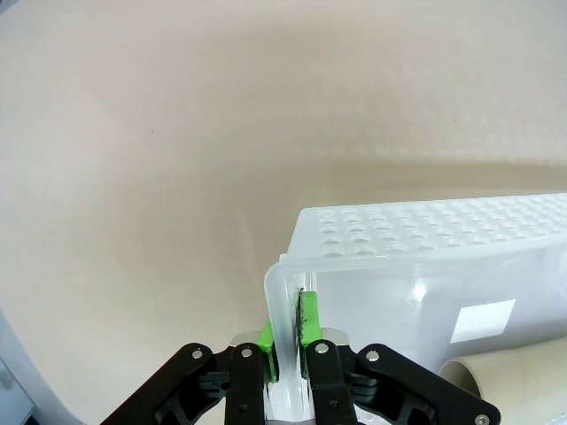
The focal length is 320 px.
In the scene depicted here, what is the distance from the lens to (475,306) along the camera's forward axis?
0.187m

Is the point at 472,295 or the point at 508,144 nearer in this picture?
the point at 508,144

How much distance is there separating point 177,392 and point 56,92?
222 millimetres

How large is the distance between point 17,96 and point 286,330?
0.903ft

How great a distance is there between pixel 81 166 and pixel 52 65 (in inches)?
3.29

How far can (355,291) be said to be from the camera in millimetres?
195

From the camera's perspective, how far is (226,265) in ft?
0.700

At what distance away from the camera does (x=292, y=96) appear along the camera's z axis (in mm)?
166

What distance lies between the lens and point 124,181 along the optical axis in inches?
7.93

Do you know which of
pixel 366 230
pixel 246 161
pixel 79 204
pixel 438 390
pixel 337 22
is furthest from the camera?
pixel 79 204

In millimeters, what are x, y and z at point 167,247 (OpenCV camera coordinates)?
(-81, 21, 217)

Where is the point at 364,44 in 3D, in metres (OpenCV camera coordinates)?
(0.043, -0.091, 0.149)

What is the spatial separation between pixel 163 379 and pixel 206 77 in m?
0.154

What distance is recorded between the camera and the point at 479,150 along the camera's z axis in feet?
0.525

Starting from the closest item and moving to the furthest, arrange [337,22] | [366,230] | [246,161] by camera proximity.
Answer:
1. [366,230]
2. [337,22]
3. [246,161]

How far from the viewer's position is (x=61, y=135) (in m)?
0.195

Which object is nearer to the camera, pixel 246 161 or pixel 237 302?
pixel 246 161

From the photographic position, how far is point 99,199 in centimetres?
21.1

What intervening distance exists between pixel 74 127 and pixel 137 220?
8.5 centimetres

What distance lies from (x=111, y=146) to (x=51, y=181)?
0.250 feet

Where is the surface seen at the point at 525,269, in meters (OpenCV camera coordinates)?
(0.166, 0.036, 0.173)

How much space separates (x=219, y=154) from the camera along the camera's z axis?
0.606 feet

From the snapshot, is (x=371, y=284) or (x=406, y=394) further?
(x=371, y=284)
